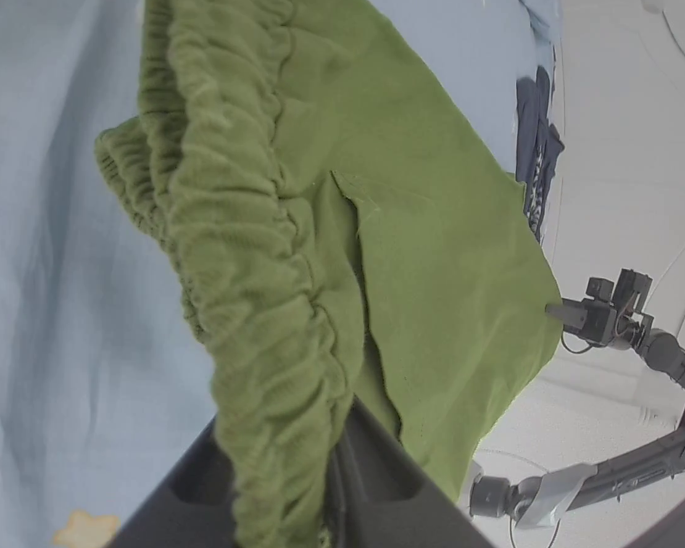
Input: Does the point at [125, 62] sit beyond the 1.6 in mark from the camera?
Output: yes
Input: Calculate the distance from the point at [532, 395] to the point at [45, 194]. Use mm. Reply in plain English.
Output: A straight line from the point at [532, 395] to the point at [45, 194] would be 1138 mm long.
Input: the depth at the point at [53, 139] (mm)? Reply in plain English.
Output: In camera coordinates, the point at [53, 139] has a depth of 67 mm.
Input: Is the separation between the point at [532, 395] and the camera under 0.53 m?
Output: no
